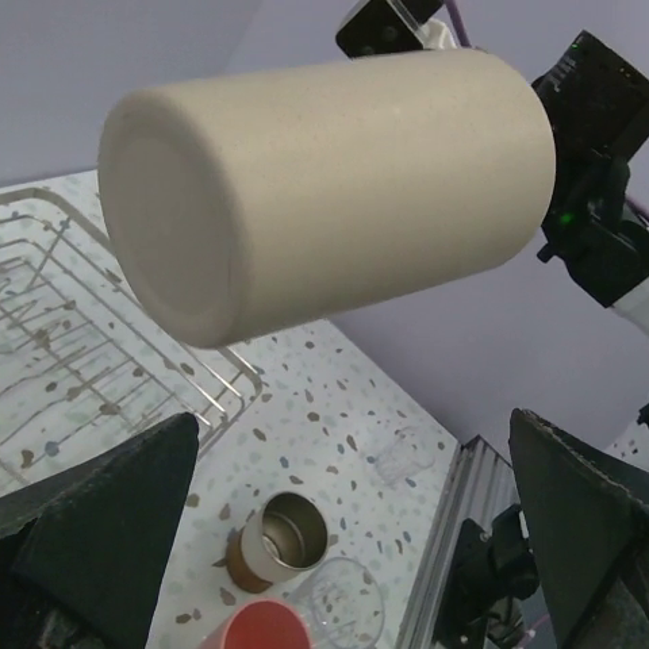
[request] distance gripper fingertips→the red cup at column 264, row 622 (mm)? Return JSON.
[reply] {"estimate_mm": 364}
